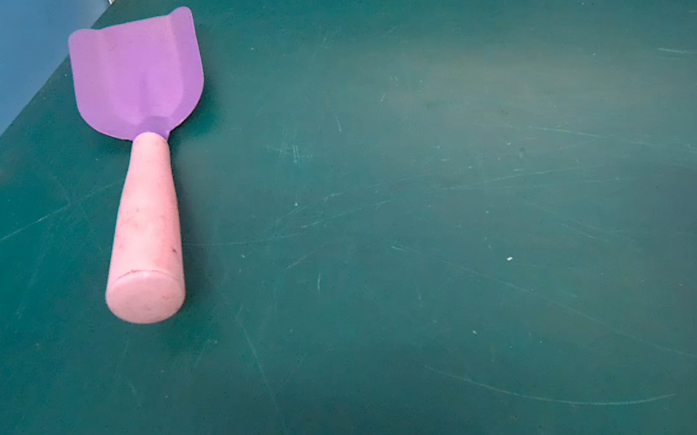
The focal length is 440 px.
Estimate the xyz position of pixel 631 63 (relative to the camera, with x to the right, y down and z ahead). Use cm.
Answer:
(16.8, -8.5, 25.0)

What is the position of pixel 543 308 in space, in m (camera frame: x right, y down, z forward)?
(0.078, 0.034, 0.169)

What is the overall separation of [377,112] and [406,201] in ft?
0.201

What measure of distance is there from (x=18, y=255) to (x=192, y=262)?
82 millimetres

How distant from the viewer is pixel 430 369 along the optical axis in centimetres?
15.9

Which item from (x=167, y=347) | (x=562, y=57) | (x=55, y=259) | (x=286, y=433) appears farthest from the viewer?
(x=562, y=57)

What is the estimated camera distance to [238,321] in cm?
17.8

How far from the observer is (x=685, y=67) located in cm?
24.5

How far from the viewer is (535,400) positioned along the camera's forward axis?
0.150m

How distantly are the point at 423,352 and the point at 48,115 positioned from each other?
24.8 cm

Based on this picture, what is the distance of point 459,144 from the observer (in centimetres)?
22.4

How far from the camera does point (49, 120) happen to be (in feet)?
0.863

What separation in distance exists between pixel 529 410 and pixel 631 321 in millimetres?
54

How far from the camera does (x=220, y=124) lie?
0.246 meters

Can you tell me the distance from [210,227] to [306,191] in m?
0.047

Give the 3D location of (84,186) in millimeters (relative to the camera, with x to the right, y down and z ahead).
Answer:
(-132, -15, 229)

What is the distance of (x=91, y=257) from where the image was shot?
20.4 centimetres

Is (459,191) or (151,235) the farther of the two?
(459,191)

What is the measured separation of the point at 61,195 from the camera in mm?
227

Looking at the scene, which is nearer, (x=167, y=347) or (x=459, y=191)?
(x=167, y=347)

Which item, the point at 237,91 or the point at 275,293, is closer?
the point at 275,293

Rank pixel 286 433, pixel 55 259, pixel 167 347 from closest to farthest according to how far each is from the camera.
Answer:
pixel 286 433
pixel 167 347
pixel 55 259

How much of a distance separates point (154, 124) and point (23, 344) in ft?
0.346
